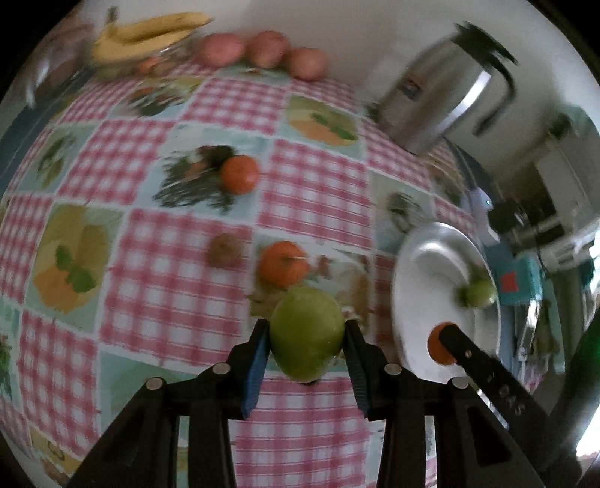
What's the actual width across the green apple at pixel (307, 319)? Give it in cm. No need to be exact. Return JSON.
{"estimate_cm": 4}
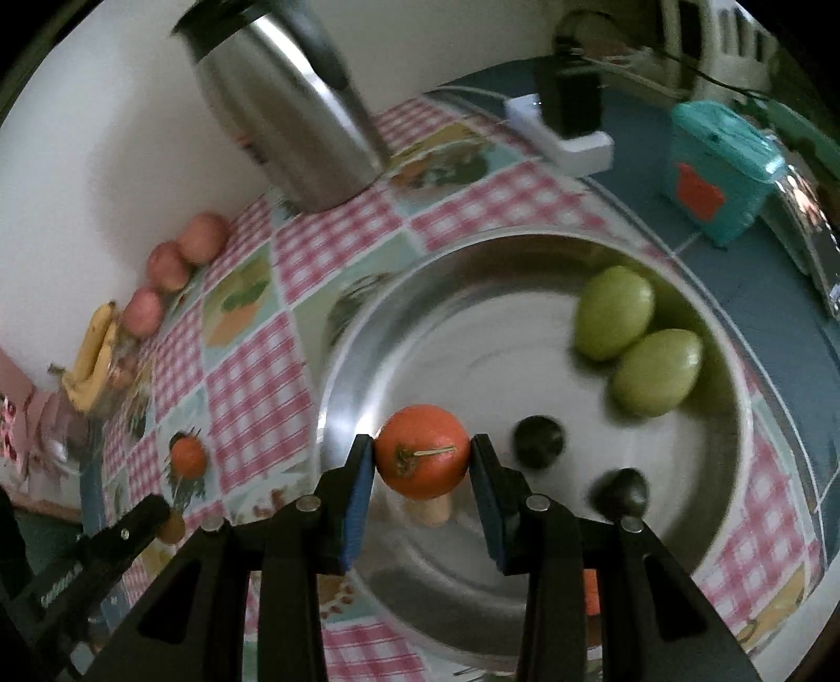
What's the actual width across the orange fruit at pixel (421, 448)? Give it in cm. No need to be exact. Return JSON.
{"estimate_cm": 3}
